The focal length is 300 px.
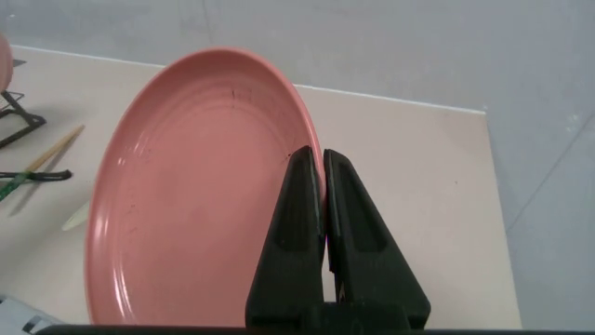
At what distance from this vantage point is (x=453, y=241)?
1.386 feet

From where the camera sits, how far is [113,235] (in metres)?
0.196

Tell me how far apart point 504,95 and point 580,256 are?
520 millimetres

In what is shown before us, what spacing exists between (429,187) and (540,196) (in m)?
0.398

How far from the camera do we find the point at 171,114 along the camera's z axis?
0.191 m

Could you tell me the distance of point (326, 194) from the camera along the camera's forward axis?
105 mm

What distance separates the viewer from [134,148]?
0.201m

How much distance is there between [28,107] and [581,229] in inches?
52.79

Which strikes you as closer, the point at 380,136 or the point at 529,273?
the point at 380,136

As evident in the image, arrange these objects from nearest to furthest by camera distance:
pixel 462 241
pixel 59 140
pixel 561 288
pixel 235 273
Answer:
1. pixel 235 273
2. pixel 462 241
3. pixel 59 140
4. pixel 561 288

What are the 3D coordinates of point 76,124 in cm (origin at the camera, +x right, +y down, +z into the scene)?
(-47.3, -8.8, 64.9)

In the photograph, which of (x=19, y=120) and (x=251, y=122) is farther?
(x=19, y=120)

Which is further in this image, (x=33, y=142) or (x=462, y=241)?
(x=33, y=142)

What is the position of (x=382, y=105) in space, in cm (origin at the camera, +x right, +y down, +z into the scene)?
(19.0, -13.0, 66.1)

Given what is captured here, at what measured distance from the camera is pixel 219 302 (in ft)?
0.490

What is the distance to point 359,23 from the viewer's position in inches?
23.41

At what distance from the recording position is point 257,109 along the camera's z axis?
0.160 metres

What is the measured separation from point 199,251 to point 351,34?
22.41 inches

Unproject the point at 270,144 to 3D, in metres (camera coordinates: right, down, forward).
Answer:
(-0.013, -0.010, 0.152)

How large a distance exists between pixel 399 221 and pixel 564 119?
427 millimetres

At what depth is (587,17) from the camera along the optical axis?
47.8cm

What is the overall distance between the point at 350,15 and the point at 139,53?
58.8 centimetres

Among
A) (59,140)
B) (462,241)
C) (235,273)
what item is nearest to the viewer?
(235,273)
